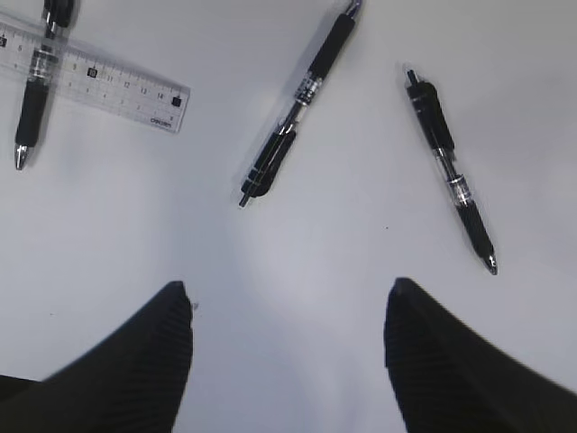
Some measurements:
the spot at (x=326, y=72) observed depth = 0.271 metres.
the spot at (x=461, y=260) observed depth = 0.304 metres.
the spot at (x=453, y=244) observed depth = 0.302 metres.
the spot at (x=505, y=72) observed depth = 0.282 metres.
the spot at (x=187, y=321) observed depth = 0.112 metres.
the spot at (x=328, y=179) observed depth = 0.290 metres.
